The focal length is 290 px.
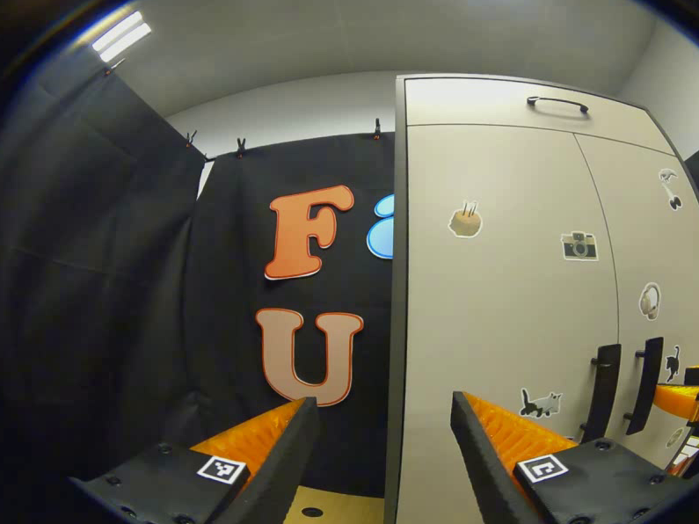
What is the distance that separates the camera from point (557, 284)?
0.25 meters

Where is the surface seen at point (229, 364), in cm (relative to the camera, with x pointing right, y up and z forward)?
(-37.2, -34.5, 75.0)

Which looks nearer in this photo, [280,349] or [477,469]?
[477,469]

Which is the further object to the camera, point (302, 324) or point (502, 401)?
point (302, 324)

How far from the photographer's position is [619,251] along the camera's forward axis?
0.22m

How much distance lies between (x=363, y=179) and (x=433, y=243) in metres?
0.62

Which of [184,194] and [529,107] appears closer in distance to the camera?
[529,107]

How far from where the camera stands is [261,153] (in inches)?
39.71

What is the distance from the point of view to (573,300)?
0.23 meters

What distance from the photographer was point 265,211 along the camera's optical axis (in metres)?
0.89

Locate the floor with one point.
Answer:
(339, 517)

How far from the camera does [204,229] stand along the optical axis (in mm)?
839

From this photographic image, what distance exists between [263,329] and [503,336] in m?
0.69

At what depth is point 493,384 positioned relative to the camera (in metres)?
0.24

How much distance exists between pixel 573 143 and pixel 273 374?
0.93 metres

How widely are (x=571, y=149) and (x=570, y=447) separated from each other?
0.42 metres

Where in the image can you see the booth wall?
[111, 284]

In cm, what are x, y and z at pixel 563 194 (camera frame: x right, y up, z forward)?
(26.5, 10.1, 27.0)

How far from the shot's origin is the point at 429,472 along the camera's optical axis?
8.88 inches
